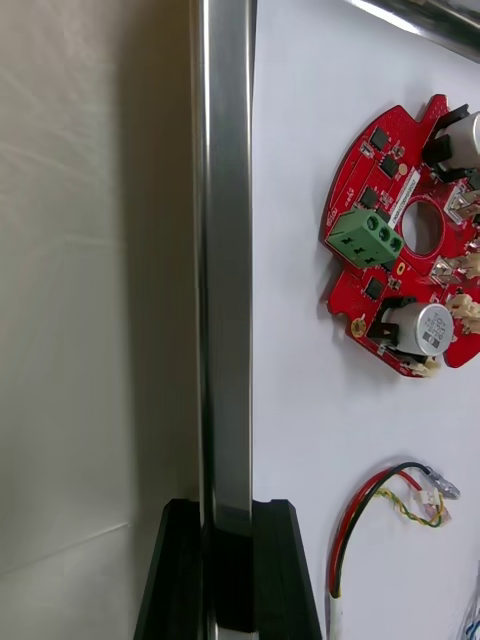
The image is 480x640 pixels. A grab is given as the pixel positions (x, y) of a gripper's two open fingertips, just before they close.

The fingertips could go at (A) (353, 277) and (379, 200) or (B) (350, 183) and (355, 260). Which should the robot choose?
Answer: A

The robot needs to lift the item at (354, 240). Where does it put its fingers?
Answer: [[338, 270], [386, 211]]

